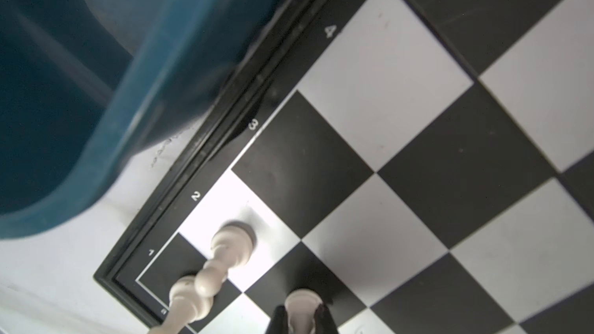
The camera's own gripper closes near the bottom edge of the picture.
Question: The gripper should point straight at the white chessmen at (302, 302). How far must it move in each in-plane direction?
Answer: Right by 0.2 cm, up by 0.2 cm.

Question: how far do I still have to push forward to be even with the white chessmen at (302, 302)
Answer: Approximately 0.6 cm.

